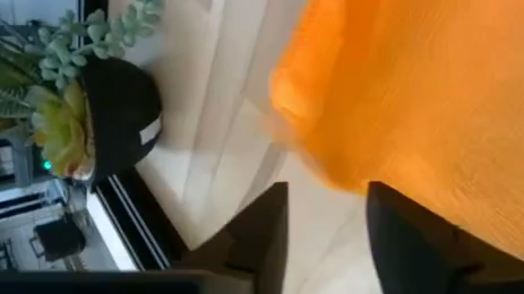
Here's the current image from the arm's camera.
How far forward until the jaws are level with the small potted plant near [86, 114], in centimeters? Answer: 13.4 centimeters
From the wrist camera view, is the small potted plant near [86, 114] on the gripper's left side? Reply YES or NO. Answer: YES
